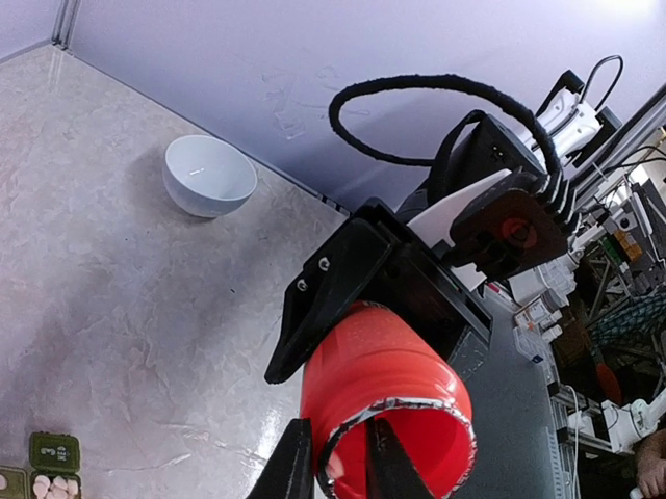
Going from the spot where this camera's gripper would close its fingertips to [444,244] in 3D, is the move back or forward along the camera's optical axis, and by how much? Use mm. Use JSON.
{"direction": "forward", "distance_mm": 82}

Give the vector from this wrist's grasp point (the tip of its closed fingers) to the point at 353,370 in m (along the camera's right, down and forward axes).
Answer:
(0.004, -0.018, 0.002)

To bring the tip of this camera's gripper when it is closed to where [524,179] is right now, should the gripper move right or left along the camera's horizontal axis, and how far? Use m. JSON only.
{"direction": "right", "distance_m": 0.067}

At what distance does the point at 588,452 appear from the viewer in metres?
0.617

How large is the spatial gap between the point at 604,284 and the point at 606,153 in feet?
11.613

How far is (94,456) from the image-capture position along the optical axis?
219 mm

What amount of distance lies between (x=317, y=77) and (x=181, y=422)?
0.536m

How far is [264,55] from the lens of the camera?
550 mm

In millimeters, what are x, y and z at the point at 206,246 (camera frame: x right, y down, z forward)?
(-153, -4, 425)

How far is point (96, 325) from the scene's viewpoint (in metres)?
0.288

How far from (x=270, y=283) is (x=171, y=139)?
27.2 cm

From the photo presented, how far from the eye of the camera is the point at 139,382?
28.3 centimetres

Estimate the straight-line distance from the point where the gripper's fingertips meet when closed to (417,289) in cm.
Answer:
8.8

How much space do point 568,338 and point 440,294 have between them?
347.2 centimetres

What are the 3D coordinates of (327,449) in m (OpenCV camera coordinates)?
(-0.002, 0.049, 0.081)

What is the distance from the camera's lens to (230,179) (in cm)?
45.2

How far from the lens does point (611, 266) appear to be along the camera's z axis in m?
3.137

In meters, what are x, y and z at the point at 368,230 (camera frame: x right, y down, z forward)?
(0.015, -0.009, 0.162)

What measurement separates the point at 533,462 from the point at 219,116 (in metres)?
0.841

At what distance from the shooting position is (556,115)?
31.4cm

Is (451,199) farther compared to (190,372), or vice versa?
(190,372)

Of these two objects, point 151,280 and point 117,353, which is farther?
point 151,280

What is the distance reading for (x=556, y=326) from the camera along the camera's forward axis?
790mm

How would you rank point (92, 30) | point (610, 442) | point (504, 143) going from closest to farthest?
1. point (504, 143)
2. point (92, 30)
3. point (610, 442)

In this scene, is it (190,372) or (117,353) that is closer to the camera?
(117,353)

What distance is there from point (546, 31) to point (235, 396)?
2.198 ft

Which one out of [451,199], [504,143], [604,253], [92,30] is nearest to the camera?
[451,199]
